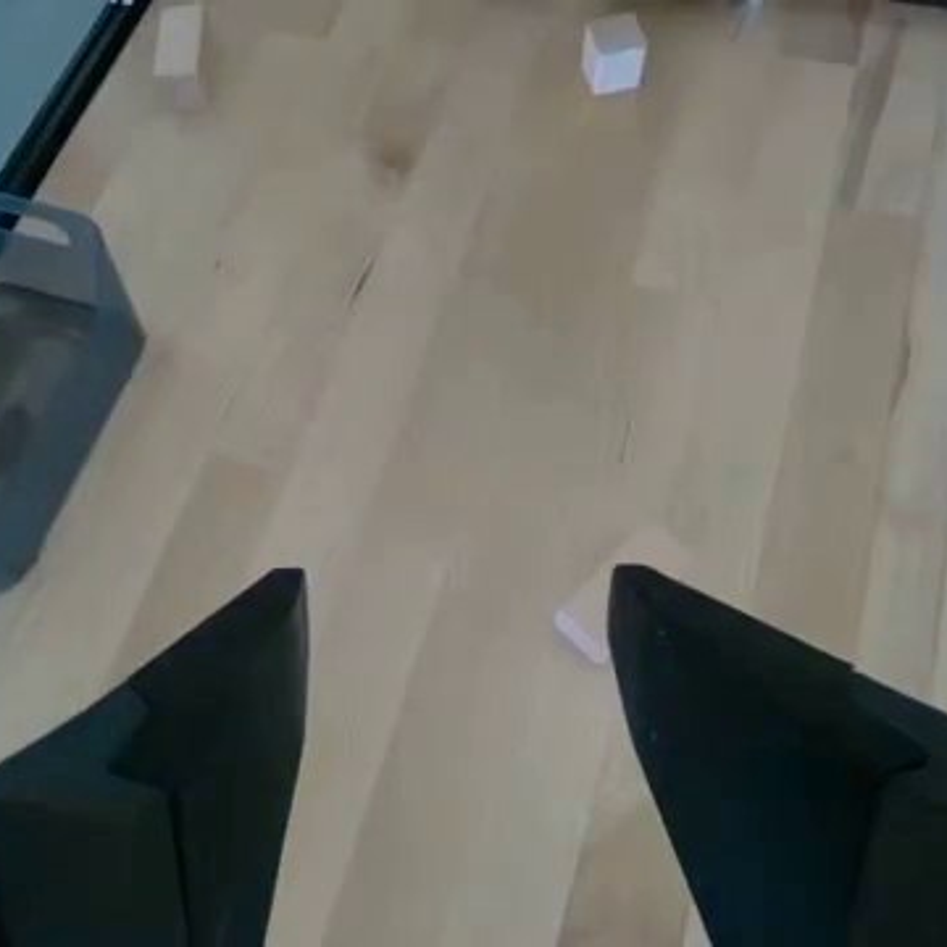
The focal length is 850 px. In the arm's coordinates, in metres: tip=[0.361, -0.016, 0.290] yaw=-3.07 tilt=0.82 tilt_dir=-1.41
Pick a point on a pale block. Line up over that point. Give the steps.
Pale block: at (585, 627)
Where the gripper would land: (473, 807)
Gap right in the image ≈ 0.057 m
Gap up in the image ≈ 0.079 m
Image right, in the arm's axes = (cos(yaw), sin(yaw)) = (cos(-3.07), sin(-3.07)) = (-0.997, -0.072)
Image up, in the arm's axes = (-sin(yaw), cos(yaw)) = (0.072, -0.997)
Move = gap right × image right + gap up × image up = 0.057 × (-0.997, -0.072) + 0.079 × (0.072, -0.997) = (-0.051, -0.083) m
Goal = tip + move = (0.361, -0.016) + (-0.051, -0.083) = (0.310, -0.099) m
Distance to move = √((-0.051)² + (-0.083)²) = 0.097 m
Lined up before moving (within 0.02 m)? 0.097 ≥ 0.02, so no
